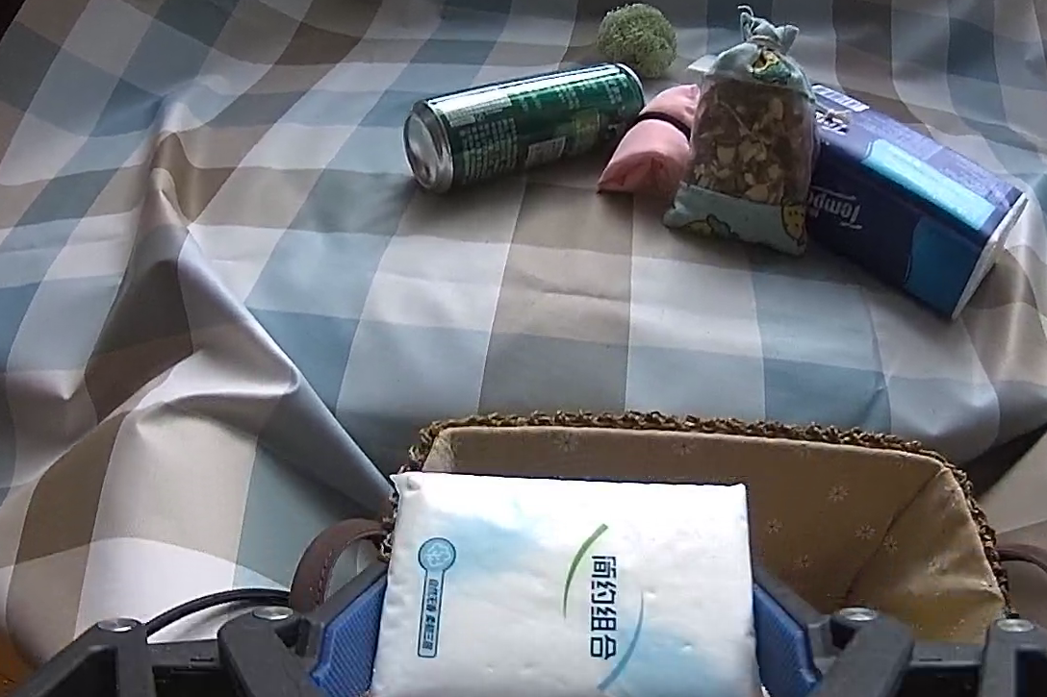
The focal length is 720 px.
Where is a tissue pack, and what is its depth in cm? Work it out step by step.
Position in the image: (541, 606)
Endpoints: (384, 600), (752, 615)
Apparent size = √((752 − 384)² + (615 − 600)²) = 368 px
Actual size ≈ 6.3 cm
Distance = focal length × actual size / apparent size = 720 × 6.3 / 368 = 12.3 cm
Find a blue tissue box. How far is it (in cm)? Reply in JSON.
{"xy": [899, 202], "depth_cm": 33.4}
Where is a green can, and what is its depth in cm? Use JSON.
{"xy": [519, 124], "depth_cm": 37.4}
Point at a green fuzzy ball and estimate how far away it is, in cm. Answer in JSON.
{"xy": [637, 37], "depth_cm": 49.2}
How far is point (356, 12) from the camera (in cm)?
57.8
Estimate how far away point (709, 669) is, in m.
0.11
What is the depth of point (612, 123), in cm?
40.9
